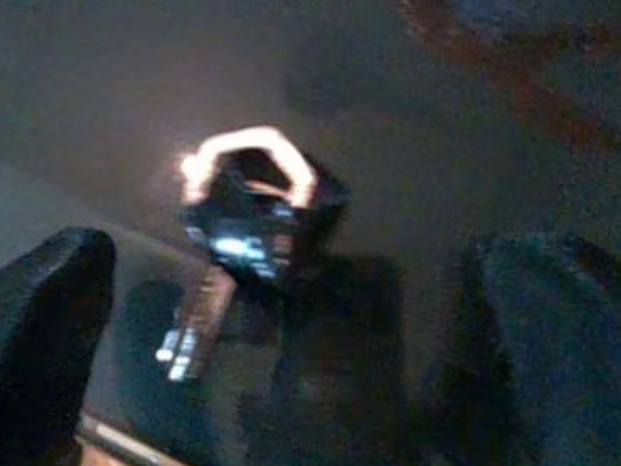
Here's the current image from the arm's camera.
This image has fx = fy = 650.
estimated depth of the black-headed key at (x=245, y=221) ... 0.097 meters.
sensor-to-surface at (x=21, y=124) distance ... 0.125 meters.
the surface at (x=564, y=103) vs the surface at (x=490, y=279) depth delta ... 0.022 meters.
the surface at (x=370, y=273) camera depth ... 0.117 meters.
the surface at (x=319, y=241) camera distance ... 0.099 meters.
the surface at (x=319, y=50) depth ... 0.123 meters.
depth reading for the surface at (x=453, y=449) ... 0.111 meters.
